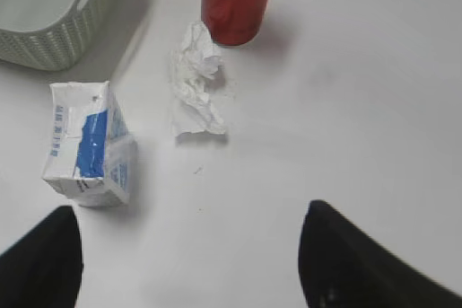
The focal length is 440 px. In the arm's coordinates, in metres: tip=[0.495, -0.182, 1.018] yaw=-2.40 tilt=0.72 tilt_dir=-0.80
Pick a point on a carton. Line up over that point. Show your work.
Carton: pixel (84, 155)
Spot straight below the gripper: (195, 265)
Gap right in the picture ≈ -0.066 m
Gap up in the picture ≈ 0.062 m
Picture right, in the arm's axes = (cos(yaw), sin(yaw)) = (cos(-2.40), sin(-2.40)) = (-0.737, -0.675)
Picture up, in the arm's axes = (-sin(yaw), cos(yaw)) = (0.675, -0.737)
Move = gap right * picture right + gap up * picture up = -0.066 * (-0.737, -0.675) + 0.062 * (0.675, -0.737) = (0.090, -0.001) m
Goal = tip + move = (0.495, -0.182) + (0.090, -0.001) = (0.585, -0.183) m
Distance to move = sqrt(0.090^2 + (-0.001)^2) = 0.090 m
Lined up to begin with (within 0.02 m)? 0.090 >= 0.02, so no
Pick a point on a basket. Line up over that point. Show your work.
Basket: pixel (45, 43)
Spot straight below the gripper: (195, 265)
Gap right in the picture ≈ -0.106 m
Gap up in the picture ≈ 0.154 m
Picture right, in the arm's axes = (cos(yaw), sin(yaw)) = (cos(-2.40), sin(-2.40)) = (-0.737, -0.675)
Picture up, in the arm's axes = (-sin(yaw), cos(yaw)) = (0.675, -0.737)
Move = gap right * picture right + gap up * picture up = -0.106 * (-0.737, -0.675) + 0.154 * (0.675, -0.737) = (0.182, -0.042) m
Goal = tip + move = (0.495, -0.182) + (0.182, -0.042) = (0.677, -0.224) m
Distance to move = sqrt(0.182^2 + (-0.042)^2) = 0.187 m
Lined up to begin with (within 0.02 m)? 0.187 >= 0.02, so no
